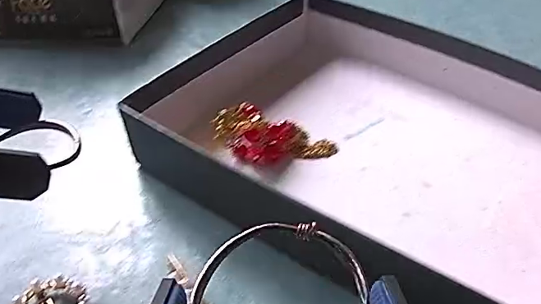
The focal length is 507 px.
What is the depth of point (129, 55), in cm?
36.3
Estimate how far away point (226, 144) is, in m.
0.280
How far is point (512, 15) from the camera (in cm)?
40.8
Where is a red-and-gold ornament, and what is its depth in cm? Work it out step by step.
Position in the image: (272, 136)
Endpoints: (213, 120), (310, 160)
Size in the image = sqrt((310 - 213)**2 + (160 - 120)**2) = 105 px
Physical size ~ 5.6 cm
Depth = focal length * physical size / size in the image = 507 * 5.6 / 105 = 27.0 cm
